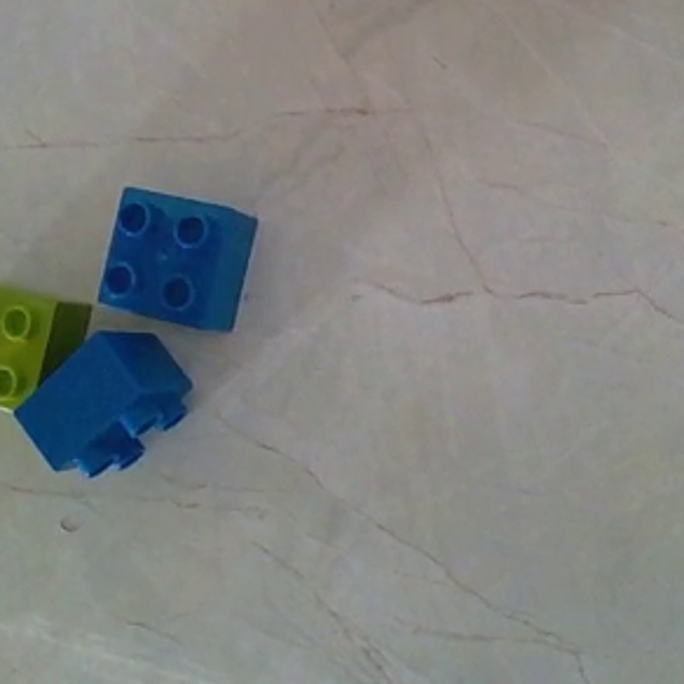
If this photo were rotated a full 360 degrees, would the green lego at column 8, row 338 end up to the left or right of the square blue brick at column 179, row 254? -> Left
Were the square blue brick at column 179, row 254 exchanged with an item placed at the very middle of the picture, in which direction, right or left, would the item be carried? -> Left
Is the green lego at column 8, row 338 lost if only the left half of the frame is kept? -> No
